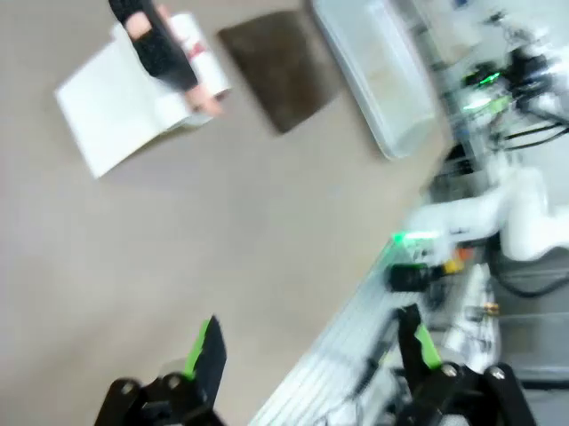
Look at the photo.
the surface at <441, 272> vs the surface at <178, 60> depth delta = 0.728 m
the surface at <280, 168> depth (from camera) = 0.429 m
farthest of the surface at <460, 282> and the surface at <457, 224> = the surface at <460, 282>
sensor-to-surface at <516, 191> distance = 0.685 m
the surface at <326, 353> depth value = 0.634 m
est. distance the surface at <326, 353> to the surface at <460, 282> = 0.640 m
